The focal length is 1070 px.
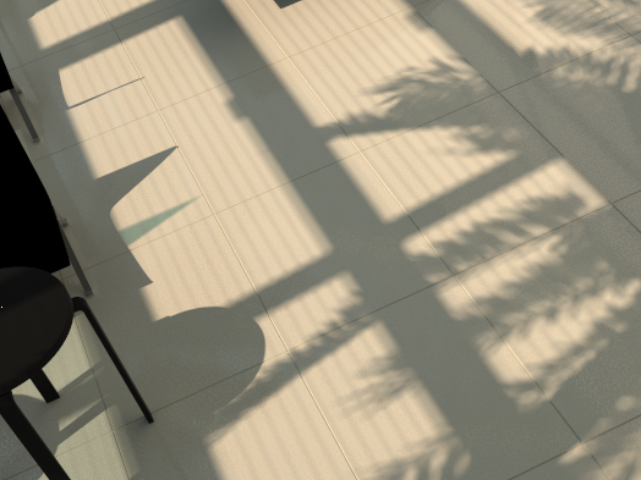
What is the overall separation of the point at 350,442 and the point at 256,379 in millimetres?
598

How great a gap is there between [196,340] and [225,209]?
3.02 feet

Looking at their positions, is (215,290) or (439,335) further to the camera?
(215,290)

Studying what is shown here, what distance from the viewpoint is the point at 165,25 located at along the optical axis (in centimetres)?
719

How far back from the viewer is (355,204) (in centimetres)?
535

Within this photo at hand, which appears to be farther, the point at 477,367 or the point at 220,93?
the point at 220,93

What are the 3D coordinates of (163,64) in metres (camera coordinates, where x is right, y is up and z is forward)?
(-0.95, 1.06, 6.83)

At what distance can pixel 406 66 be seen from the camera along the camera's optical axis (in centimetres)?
618

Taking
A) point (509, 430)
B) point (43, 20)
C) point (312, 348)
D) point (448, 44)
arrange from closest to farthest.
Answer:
1. point (509, 430)
2. point (312, 348)
3. point (448, 44)
4. point (43, 20)

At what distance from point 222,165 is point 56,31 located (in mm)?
2223

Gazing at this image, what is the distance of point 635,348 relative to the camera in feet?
13.8

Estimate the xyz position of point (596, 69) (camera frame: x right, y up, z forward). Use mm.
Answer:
(1468, 905, 5726)

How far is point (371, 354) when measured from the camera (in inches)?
179

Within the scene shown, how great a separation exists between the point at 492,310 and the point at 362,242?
0.82 m

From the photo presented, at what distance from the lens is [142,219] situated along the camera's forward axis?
568 centimetres

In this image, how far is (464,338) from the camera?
4494mm

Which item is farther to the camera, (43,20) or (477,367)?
(43,20)

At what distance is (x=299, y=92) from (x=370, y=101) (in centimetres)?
47

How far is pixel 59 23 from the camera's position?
7.55m

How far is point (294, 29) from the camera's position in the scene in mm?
6768

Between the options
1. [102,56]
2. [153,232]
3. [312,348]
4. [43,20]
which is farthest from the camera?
[43,20]

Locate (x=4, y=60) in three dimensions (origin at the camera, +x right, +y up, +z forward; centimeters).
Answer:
(-203, 114, 734)

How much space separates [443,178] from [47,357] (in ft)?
7.44
